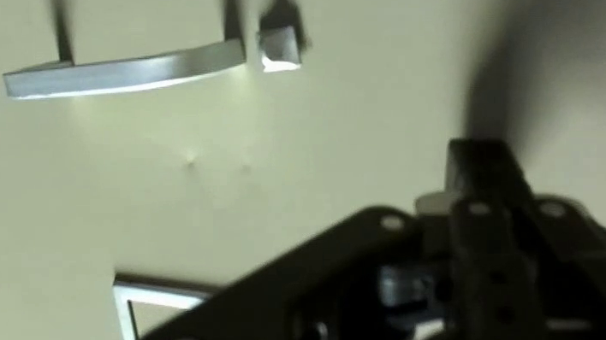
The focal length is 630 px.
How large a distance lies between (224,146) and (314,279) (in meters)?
0.121

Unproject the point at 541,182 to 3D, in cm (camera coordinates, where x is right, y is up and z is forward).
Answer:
(6.4, -0.3, 16.5)

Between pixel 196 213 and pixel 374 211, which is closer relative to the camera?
pixel 374 211

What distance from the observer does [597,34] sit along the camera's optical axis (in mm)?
146

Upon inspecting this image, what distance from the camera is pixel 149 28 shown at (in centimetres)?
21.9

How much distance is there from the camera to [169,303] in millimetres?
250

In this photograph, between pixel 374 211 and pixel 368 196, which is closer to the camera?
pixel 374 211

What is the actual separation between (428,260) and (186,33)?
12.6 centimetres

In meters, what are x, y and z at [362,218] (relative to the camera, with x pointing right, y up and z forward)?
(0.012, -0.009, 0.121)

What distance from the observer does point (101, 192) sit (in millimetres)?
257

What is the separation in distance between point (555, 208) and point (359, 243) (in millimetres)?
43

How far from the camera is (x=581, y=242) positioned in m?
0.113

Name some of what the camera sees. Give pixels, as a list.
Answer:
- handle [127,72]

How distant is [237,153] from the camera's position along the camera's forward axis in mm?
215

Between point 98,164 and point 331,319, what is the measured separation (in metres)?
0.171

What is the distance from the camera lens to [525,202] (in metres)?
0.129

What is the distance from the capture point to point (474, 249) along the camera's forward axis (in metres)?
0.105

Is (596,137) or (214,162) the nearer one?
(596,137)
